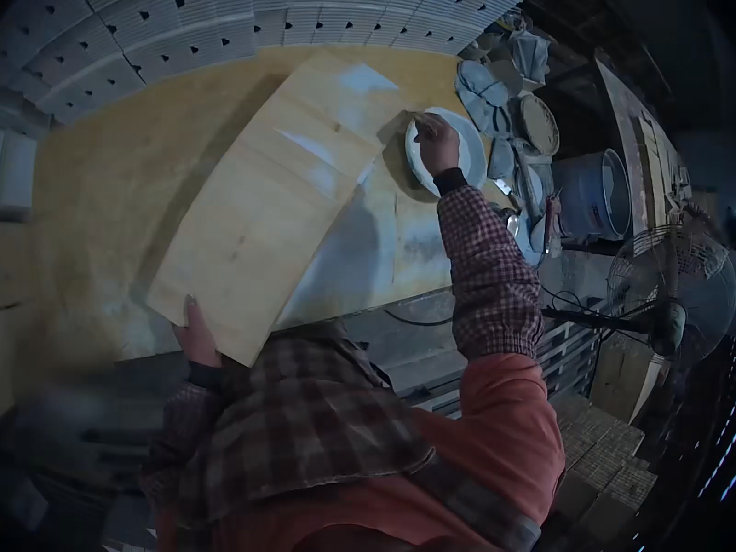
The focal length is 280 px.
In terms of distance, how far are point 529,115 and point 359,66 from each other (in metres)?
0.507

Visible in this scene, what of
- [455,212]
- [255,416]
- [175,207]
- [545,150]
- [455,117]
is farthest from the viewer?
[545,150]

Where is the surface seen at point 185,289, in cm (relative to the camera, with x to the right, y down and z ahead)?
(-25.2, 2.1, 33.3)

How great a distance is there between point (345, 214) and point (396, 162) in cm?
15.9

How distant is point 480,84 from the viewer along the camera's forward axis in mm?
565

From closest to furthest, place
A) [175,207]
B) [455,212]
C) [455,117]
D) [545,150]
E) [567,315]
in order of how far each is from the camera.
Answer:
[455,212] < [175,207] < [455,117] < [545,150] < [567,315]

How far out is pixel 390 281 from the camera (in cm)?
57.4

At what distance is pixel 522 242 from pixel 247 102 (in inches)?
28.81

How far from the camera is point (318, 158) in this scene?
367 millimetres

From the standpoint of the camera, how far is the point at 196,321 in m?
0.338

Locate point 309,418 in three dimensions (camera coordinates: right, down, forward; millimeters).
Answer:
(-56, 140, 248)

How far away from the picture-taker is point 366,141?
38.7cm

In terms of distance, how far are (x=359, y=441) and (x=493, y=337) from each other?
0.176 m

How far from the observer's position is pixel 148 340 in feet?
1.407

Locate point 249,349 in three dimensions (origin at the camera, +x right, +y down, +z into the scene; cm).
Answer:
(-17.0, 10.7, 37.2)

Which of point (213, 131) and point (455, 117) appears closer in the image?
point (213, 131)

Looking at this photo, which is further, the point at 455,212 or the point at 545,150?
the point at 545,150

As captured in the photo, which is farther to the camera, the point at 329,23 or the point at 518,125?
the point at 518,125

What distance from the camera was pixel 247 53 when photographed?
394mm

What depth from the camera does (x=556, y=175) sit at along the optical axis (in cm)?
78.6

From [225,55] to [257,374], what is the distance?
1.933 ft

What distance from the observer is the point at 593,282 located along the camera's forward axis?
171.9 centimetres

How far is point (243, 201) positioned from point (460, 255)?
299mm
